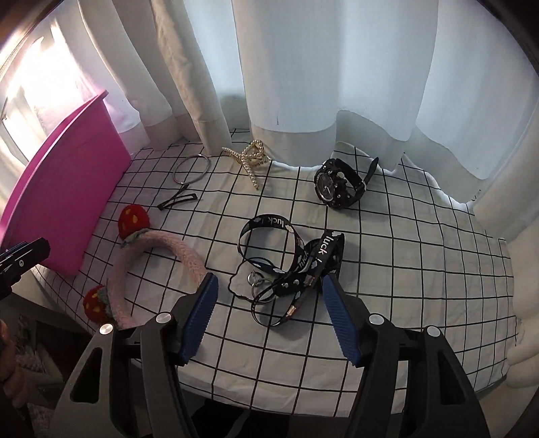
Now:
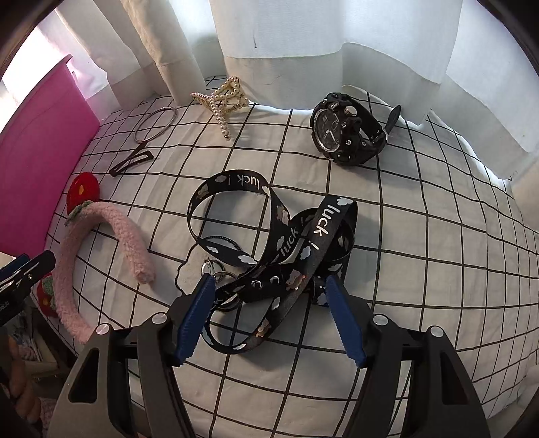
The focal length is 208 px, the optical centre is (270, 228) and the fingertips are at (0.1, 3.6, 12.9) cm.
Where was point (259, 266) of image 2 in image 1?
[287, 274]
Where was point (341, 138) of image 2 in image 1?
[334, 194]
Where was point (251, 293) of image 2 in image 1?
[281, 291]
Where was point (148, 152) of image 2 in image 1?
[194, 194]
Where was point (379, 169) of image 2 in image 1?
[360, 209]
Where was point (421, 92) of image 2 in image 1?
[394, 147]
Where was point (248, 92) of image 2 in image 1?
[268, 151]
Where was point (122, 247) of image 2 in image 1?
[187, 264]
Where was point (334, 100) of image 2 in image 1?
[330, 167]
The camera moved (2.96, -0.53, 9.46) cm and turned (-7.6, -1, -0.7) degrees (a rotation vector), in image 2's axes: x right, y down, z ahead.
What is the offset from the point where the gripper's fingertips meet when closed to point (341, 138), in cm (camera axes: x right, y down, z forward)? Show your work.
In image 1: (334, 194)
Lens distortion: too large to triangulate
Depth by eye ~ 14.1 cm
Right of the camera ~ 5.3 cm
Down from the camera ~ -6.8 cm
Offset = (right, down, depth) - fingertips = (5.3, -6.8, 14.1) - (0.1, 3.6, 12.9) = (5.2, -10.4, 1.2) cm
Would the fingertips close on that exact spot? no
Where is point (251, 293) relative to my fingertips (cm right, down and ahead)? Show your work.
In image 1: (281, 291)
Lens distortion: small
Corrected for the turn = (281, 291) rotated by (7.6, 1, 0.7) degrees = (284, 262)
Parallax in x = 284 - 251 = 33 px
Pixels from centre = 284 - 270 = 14 px
Depth = (focal length * move right - pixels from centre * move ahead) / parallax = (208 * 2.96 - 14 * 9.46) / 33 = (615.68 - 132.44) / 33 = 483.24 / 33 = 14.6 cm
Right of the camera ~ -1.4 cm
Down from the camera ~ 4.8 cm
Offset = (right, down, depth) - fingertips = (-1.4, 4.8, 14.6) - (0.1, 3.6, 12.9) = (-1.5, 1.2, 1.7) cm
Would the fingertips close on that exact spot? maybe
